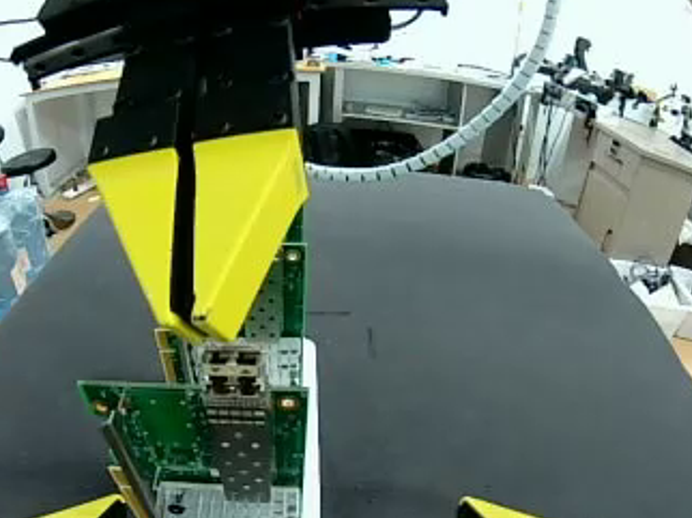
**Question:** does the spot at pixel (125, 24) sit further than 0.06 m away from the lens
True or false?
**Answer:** True

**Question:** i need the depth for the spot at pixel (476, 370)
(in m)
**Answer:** 0.339 m

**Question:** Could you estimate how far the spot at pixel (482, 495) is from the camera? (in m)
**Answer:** 0.242 m

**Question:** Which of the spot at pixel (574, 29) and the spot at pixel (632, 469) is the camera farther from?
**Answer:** The spot at pixel (574, 29)

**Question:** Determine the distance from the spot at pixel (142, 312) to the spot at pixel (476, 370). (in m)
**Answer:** 0.286 m

